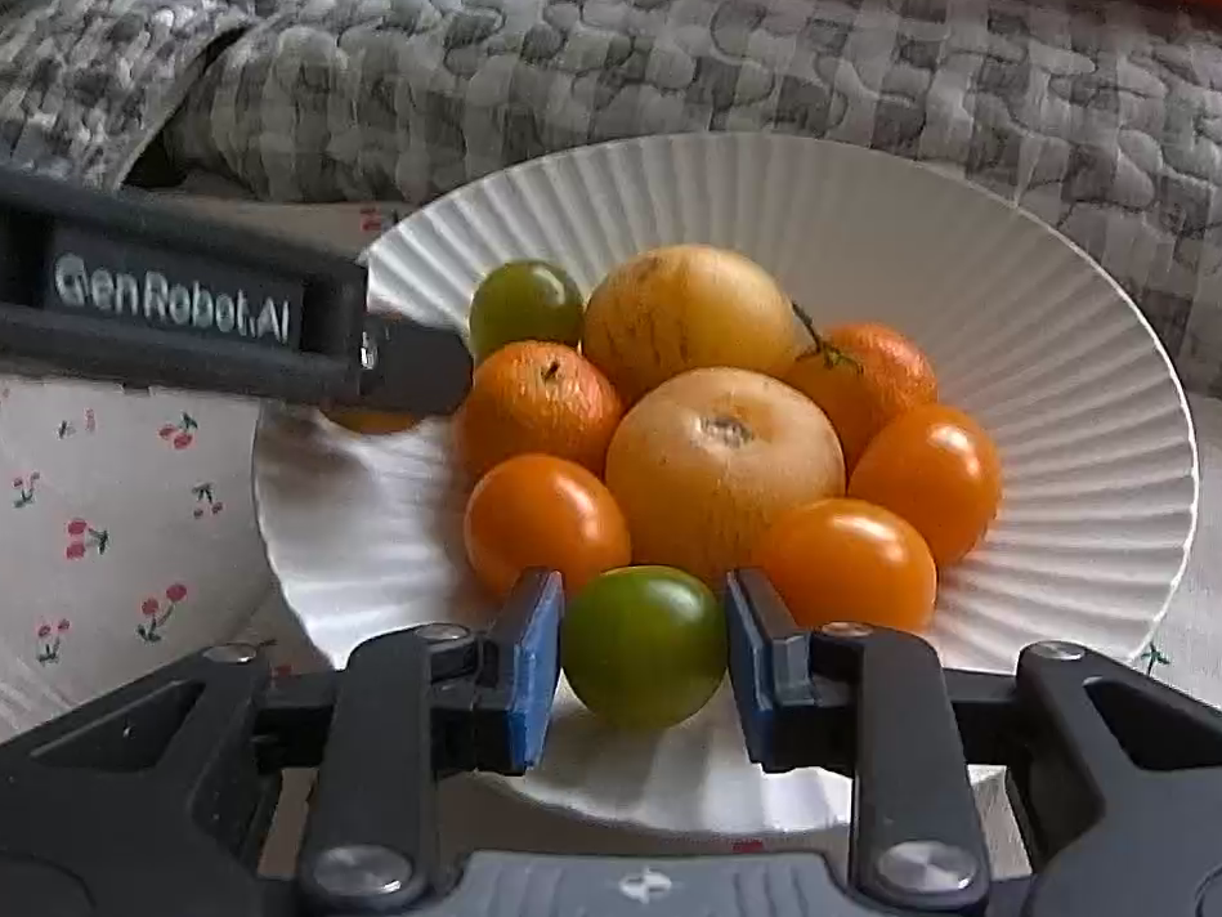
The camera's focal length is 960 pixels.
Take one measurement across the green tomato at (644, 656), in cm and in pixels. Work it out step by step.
Actual size: about 2.5 cm
Opposite edges: (644, 566), (644, 732)
Size in pixels = 732 - 566 = 166 px
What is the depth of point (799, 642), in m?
0.107
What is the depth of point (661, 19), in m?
0.311
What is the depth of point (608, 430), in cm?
20.6
